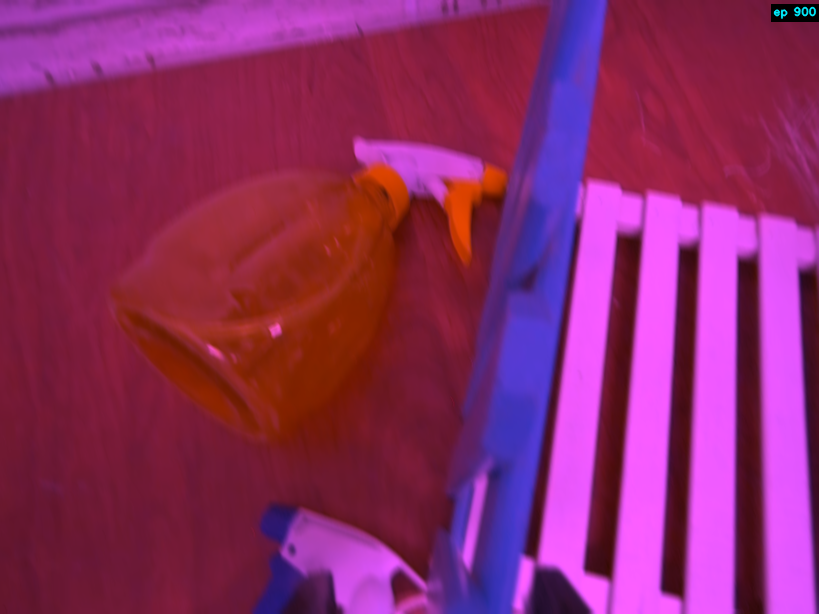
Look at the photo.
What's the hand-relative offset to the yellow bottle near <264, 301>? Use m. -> It needs 0.065 meters left, 0.032 meters up and 0.086 meters forward.
